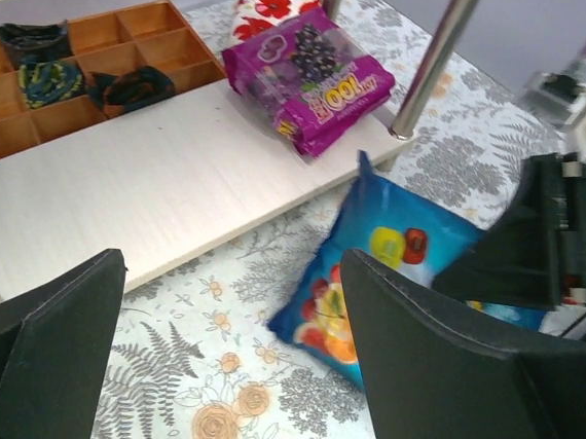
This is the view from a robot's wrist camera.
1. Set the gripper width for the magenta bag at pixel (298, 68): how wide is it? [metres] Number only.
0.146
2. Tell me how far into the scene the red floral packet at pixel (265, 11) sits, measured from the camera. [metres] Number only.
0.725
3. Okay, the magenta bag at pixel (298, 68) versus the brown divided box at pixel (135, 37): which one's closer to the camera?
magenta bag
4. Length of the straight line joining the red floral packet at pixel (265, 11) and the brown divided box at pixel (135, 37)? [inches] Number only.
8.5
